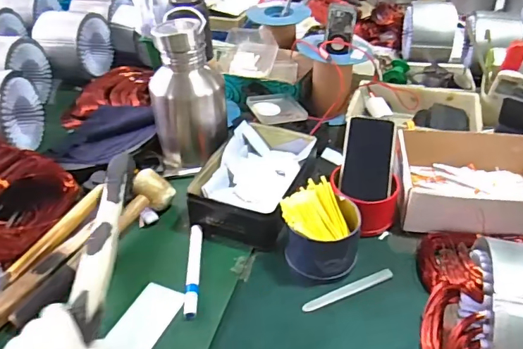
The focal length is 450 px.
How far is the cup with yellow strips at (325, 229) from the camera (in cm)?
60.4
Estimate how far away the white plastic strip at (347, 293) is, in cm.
57.6
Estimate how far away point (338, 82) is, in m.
0.862
